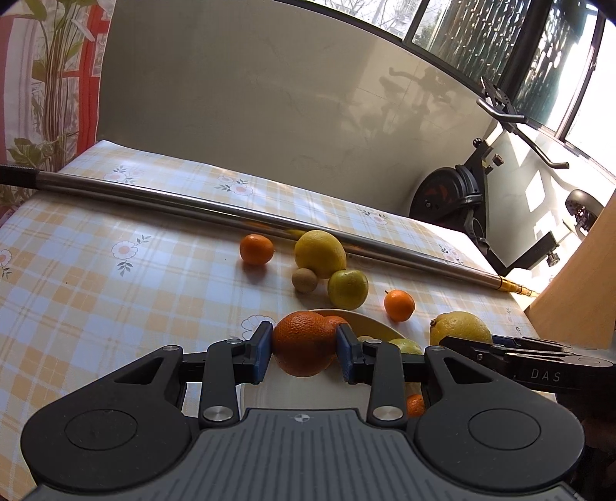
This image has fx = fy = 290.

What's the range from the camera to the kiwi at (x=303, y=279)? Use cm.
about 31.6 cm
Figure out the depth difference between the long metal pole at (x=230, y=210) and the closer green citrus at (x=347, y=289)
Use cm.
about 5.4 cm
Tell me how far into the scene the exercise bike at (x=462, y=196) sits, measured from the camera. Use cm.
about 116.8 cm
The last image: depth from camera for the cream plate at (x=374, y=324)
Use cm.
about 28.9 cm
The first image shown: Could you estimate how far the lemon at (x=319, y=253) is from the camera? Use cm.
about 32.5 cm
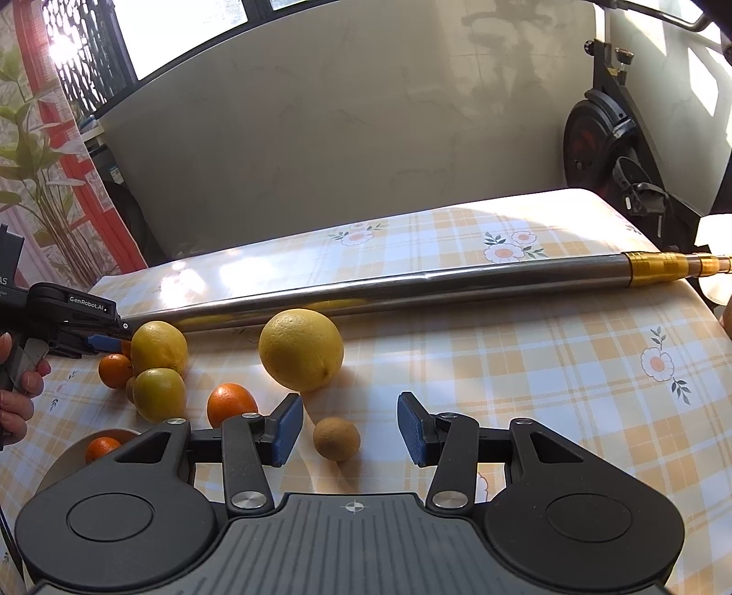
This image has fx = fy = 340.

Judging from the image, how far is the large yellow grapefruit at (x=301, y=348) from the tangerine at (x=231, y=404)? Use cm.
about 6.0 cm
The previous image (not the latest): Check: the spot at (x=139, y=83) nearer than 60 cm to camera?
no
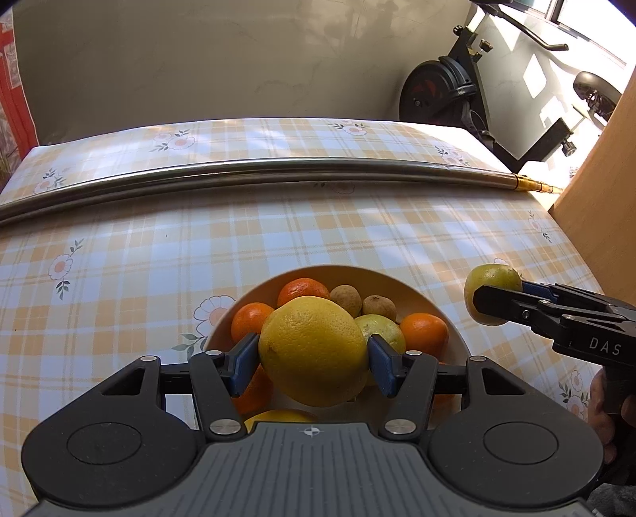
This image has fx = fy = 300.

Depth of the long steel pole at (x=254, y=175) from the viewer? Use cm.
about 30.1 cm
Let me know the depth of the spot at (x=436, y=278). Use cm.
about 27.8 cm
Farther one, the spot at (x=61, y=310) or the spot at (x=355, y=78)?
the spot at (x=355, y=78)
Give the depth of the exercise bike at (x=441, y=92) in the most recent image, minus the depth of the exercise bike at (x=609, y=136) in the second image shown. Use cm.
37.6 cm
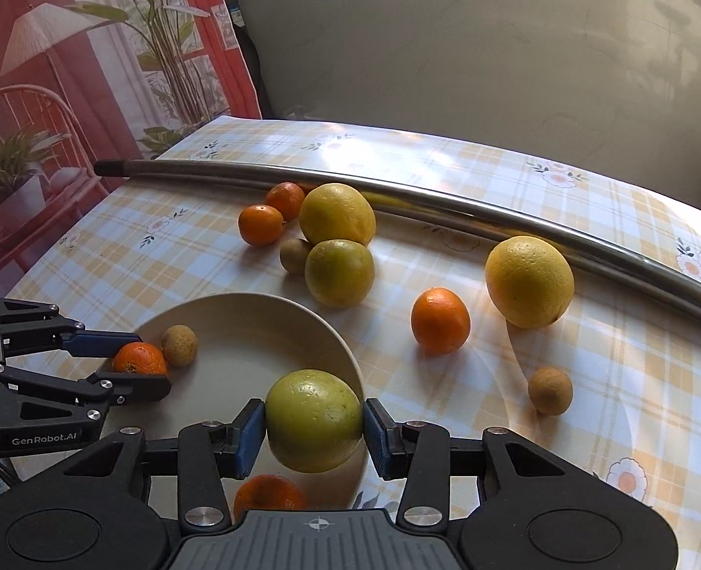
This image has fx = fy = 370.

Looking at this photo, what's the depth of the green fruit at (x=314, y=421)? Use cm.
about 11.4 cm
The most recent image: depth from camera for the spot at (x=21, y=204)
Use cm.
about 58.9 cm
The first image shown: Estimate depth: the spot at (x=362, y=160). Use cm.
about 149.7 cm
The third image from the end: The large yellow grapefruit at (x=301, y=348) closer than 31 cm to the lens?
yes
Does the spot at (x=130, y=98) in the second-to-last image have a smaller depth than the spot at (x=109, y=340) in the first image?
no
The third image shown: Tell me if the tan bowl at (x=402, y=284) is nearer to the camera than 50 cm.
yes
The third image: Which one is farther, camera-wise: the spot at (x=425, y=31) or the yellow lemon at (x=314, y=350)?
the spot at (x=425, y=31)
